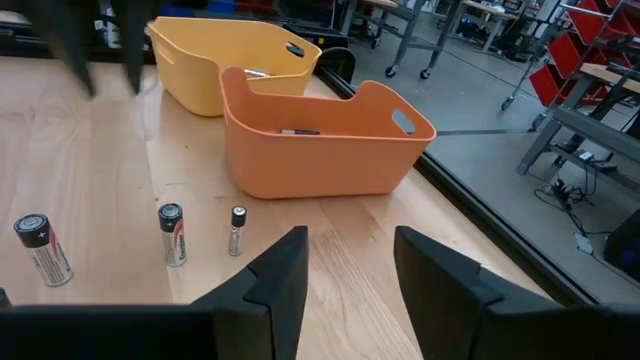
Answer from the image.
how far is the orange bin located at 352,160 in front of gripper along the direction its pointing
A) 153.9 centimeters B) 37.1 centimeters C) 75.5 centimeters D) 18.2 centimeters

D)

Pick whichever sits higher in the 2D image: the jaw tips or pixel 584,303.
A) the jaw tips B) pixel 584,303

A)

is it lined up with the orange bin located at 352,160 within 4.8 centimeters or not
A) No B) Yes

B)

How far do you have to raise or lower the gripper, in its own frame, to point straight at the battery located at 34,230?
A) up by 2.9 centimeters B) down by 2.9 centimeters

B)

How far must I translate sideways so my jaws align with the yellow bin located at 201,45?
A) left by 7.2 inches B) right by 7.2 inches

A)

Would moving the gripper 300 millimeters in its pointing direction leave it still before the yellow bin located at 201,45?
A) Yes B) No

A)

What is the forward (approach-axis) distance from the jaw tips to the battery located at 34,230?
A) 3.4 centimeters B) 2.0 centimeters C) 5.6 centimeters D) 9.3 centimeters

C)

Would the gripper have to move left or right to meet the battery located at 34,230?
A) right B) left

B)

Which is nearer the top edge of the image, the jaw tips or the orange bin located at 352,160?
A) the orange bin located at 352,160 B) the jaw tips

A)

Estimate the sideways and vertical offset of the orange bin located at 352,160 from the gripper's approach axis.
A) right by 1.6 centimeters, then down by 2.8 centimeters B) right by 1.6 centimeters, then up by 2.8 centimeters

A)

